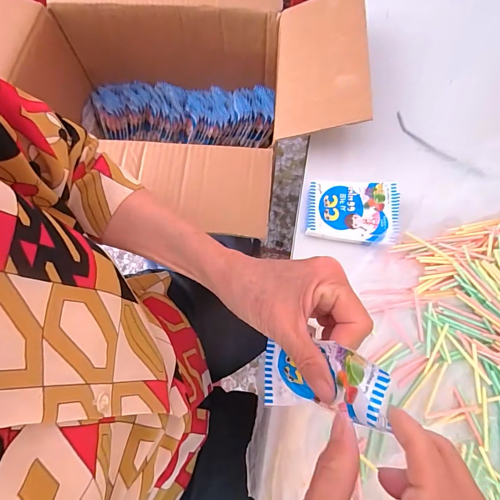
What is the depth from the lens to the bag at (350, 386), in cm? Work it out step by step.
Opposite edges: (263, 367), (390, 395)
Physical size across the line of sight ≈ 8.5 cm
Size in the image = sqrt((390 - 263)^2 + (395 - 367)^2) = 130 px
Focal length ≈ 340 px
Distance from the camera = focal length * physical size / size in the image = 340 * 8.5 / 130 = 22.2 cm
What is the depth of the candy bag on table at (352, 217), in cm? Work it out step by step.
Opposite edges: (306, 213), (398, 213)
Physical size across the line of sight ≈ 11.3 cm
Size in the image = 398 - 306 = 92 px
Distance from the camera = focal length * physical size / size in the image = 340 * 11.3 / 92 = 41.8 cm
